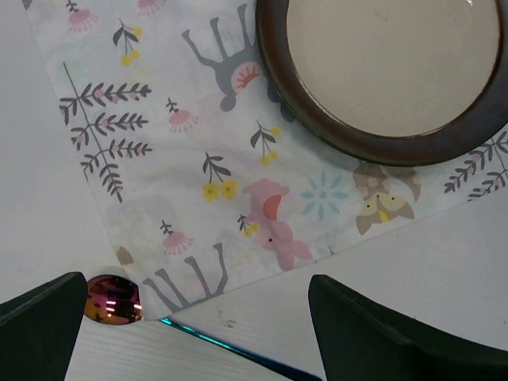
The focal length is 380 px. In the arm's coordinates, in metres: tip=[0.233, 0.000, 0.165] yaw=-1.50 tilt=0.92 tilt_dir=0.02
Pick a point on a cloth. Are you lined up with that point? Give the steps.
Cloth: pixel (220, 197)
Spot straight below the gripper: (192, 266)
Gap right in the image ≈ 0.022 m
Gap up in the image ≈ 0.056 m
Image right, in the arm's axes = (cos(yaw), sin(yaw)) = (cos(-1.50), sin(-1.50)) = (0.071, -0.997)
Image up, in the arm's axes = (-sin(yaw), cos(yaw)) = (0.997, 0.071)
Move = gap right × image right + gap up × image up = 0.022 × (0.071, -0.997) + 0.056 × (0.997, 0.071) = (0.057, -0.018) m
Goal = tip + move = (0.233, 0.000) + (0.057, -0.018) = (0.290, -0.018) m
Distance to move = √(0.057² + (-0.018)²) = 0.060 m
Lined up (within 0.02 m)? 0.060 ≥ 0.02, so no
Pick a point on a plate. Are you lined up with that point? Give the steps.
Plate: pixel (403, 82)
Spot straight below the gripper: (192, 266)
Gap right in the image ≈ 0.172 m
Gap up in the image ≈ 0.151 m
Image right, in the arm's axes = (cos(yaw), sin(yaw)) = (cos(-1.50), sin(-1.50)) = (0.071, -0.997)
Image up, in the arm's axes = (-sin(yaw), cos(yaw)) = (0.997, 0.071)
Move = gap right × image right + gap up × image up = 0.172 × (0.071, -0.997) + 0.151 × (0.997, 0.071) = (0.163, -0.161) m
Goal = tip + move = (0.233, 0.000) + (0.163, -0.161) = (0.396, -0.161) m
Distance to move = √(0.163² + (-0.161)²) = 0.229 m
Lined up (within 0.02 m)? 0.229 ≥ 0.02, so no
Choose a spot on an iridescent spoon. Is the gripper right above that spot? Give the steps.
Iridescent spoon: pixel (113, 304)
Spot straight below the gripper: (192, 266)
Gap right in the image ≈ -0.059 m
Gap up in the image ≈ -0.028 m
Image right, in the arm's axes = (cos(yaw), sin(yaw)) = (cos(-1.50), sin(-1.50)) = (0.071, -0.997)
Image up, in the arm's axes = (-sin(yaw), cos(yaw)) = (0.997, 0.071)
Move = gap right × image right + gap up × image up = -0.059 × (0.071, -0.997) + (-0.028) × (0.997, 0.071) = (-0.032, 0.057) m
Goal = tip + move = (0.233, 0.000) + (-0.032, 0.057) = (0.201, 0.057) m
Distance to move = √((-0.032)² + 0.057²) = 0.065 m
Lined up (within 0.02 m)? 0.065 ≥ 0.02, so no
